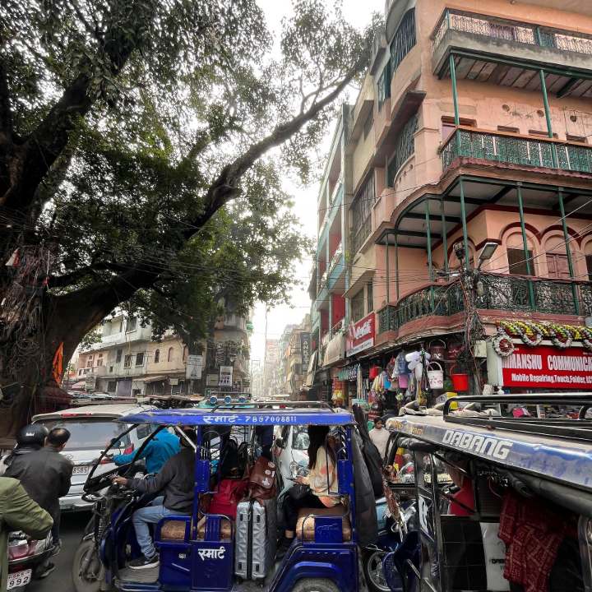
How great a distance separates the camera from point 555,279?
10008 millimetres

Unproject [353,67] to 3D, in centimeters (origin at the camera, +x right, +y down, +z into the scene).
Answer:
(233, -920, 1549)

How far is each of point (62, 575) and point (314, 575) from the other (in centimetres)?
340

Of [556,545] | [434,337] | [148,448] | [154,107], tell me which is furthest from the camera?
[154,107]

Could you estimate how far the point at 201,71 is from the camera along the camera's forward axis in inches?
454

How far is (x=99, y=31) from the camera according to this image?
8.18m

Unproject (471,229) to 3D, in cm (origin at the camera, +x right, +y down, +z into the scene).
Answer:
(564, -213, 1239)

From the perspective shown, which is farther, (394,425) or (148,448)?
(148,448)

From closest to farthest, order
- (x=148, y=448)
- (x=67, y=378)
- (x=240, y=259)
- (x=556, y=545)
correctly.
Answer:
(x=556, y=545)
(x=148, y=448)
(x=240, y=259)
(x=67, y=378)

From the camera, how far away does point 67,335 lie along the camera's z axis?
465 inches

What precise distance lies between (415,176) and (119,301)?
34.4 ft

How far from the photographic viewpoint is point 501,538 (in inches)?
116

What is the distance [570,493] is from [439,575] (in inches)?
78.3

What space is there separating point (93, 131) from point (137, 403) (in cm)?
735

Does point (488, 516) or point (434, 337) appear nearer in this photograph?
point (488, 516)

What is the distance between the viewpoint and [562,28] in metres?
14.2

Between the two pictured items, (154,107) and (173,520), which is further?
(154,107)

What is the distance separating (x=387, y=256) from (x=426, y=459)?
10918 mm

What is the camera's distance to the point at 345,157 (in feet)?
73.7

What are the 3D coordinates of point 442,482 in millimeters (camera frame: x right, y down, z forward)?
(1703, 2161, 4477)

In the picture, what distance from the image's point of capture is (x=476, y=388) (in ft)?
30.1

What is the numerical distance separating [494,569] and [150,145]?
1274 cm

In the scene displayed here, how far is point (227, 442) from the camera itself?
16.9 ft
